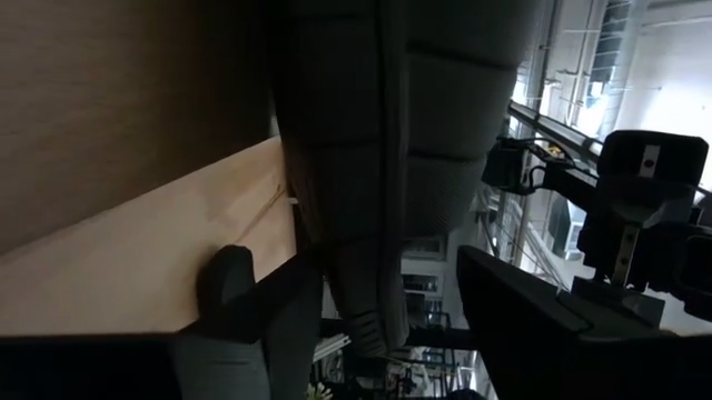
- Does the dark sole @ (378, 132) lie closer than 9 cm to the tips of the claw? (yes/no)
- yes
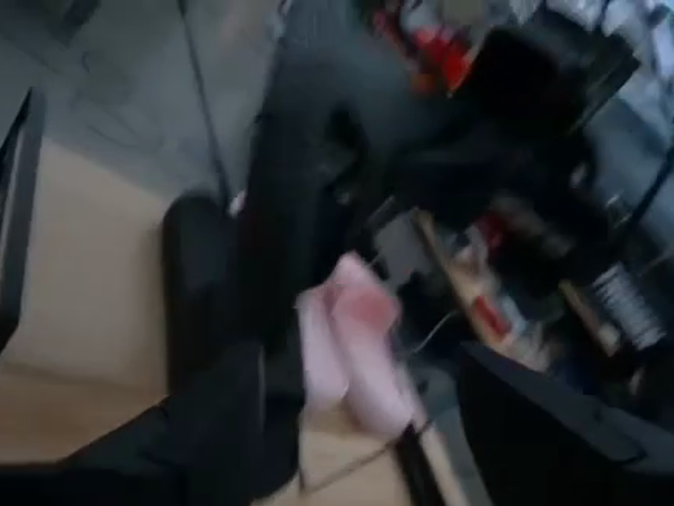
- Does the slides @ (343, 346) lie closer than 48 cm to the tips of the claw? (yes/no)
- yes
